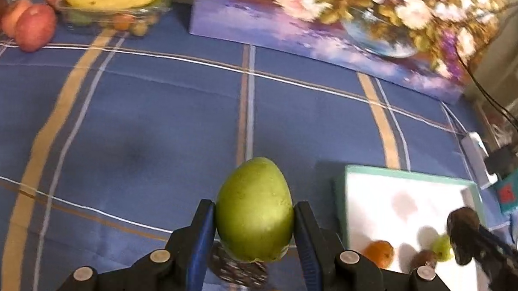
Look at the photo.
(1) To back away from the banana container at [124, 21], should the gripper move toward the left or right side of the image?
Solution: right
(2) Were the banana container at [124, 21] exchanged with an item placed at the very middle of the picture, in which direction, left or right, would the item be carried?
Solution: left
